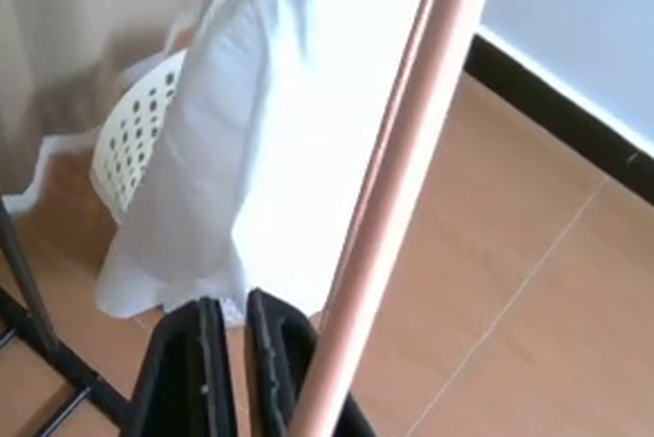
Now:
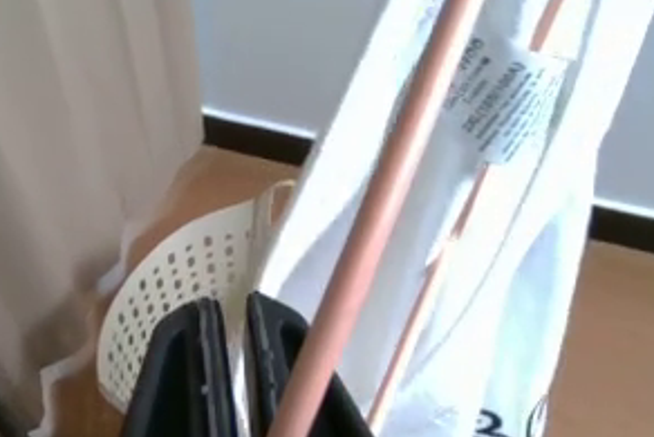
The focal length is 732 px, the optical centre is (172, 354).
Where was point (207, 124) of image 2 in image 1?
out of view
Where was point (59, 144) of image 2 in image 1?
out of view
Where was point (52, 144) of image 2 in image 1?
out of view
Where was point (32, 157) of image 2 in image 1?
out of view
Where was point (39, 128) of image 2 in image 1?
out of view
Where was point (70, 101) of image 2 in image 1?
out of view
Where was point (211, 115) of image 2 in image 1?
out of view
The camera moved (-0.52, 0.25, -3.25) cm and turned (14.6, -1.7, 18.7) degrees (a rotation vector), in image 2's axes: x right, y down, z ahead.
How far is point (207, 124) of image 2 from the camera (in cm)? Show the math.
Match in image 1: out of view, so can't triangulate
Depth ≈ 163.6 cm
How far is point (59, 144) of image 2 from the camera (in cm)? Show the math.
Match in image 1: out of view, so can't triangulate
Depth ≈ 113.7 cm
